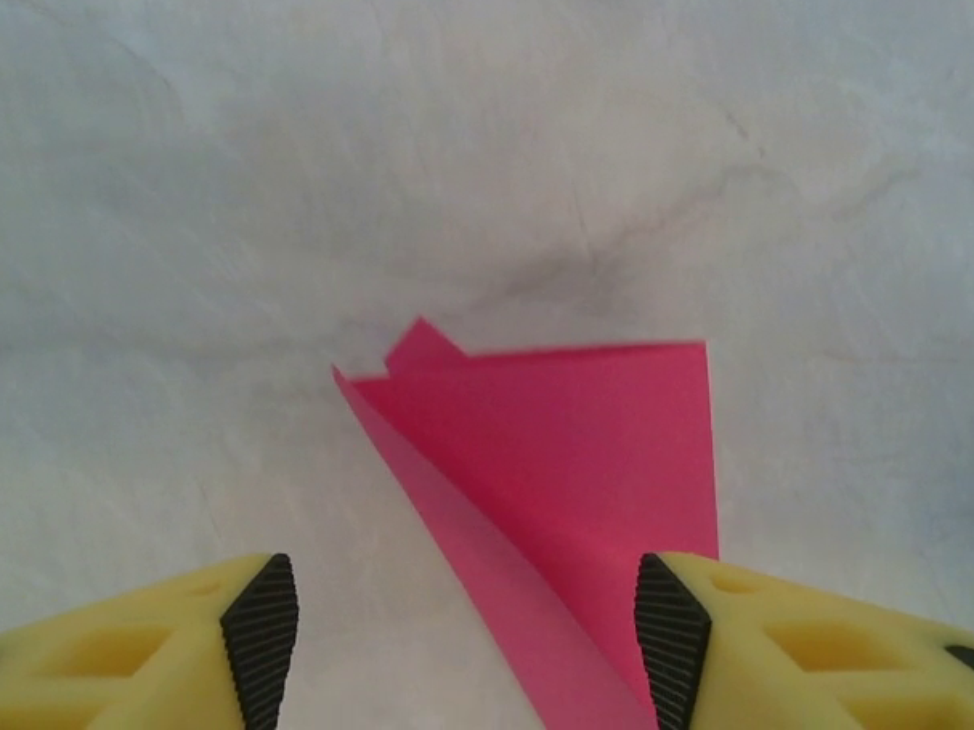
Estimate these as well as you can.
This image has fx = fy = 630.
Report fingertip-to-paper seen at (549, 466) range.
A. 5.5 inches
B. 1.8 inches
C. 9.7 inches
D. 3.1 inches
D
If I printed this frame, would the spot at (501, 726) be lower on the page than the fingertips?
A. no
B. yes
B
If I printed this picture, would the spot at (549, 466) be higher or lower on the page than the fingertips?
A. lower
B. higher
B
